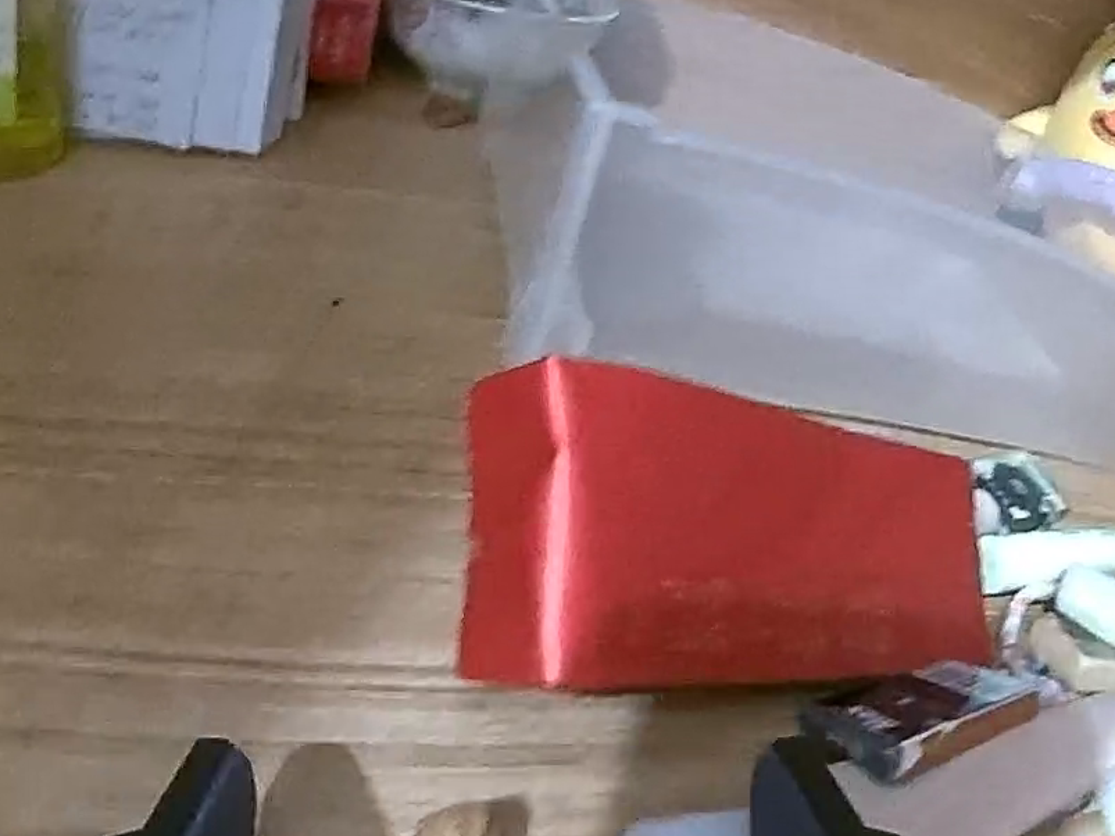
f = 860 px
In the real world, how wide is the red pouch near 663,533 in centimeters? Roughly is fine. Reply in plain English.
The span of the red pouch near 663,533 from edge to edge is 5 cm.
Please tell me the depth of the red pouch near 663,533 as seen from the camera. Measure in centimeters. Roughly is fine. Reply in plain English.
The camera sees the red pouch near 663,533 at a depth of 14 cm.
